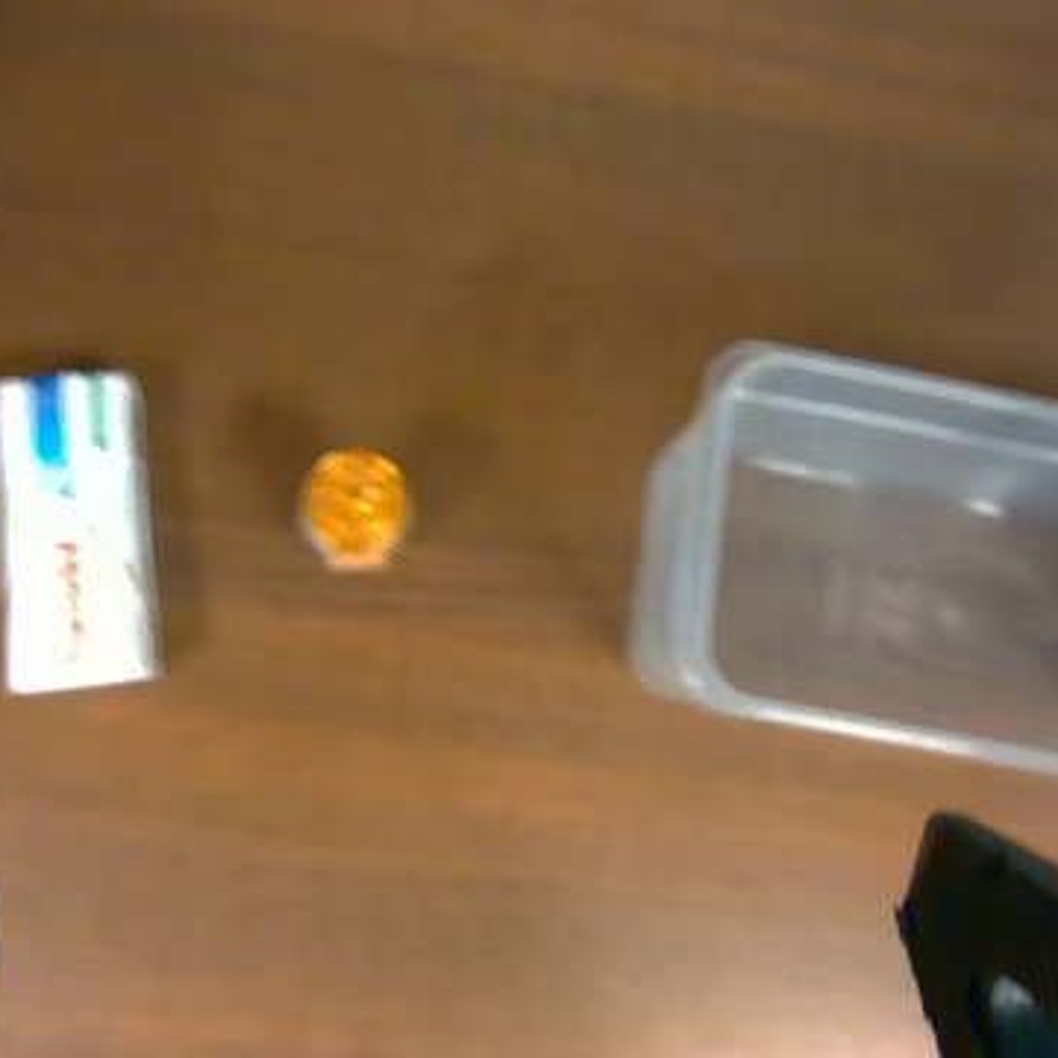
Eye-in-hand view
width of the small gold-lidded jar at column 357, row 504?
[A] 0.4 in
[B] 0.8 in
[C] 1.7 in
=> [C] 1.7 in
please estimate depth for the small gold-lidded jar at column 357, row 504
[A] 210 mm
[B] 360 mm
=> [B] 360 mm
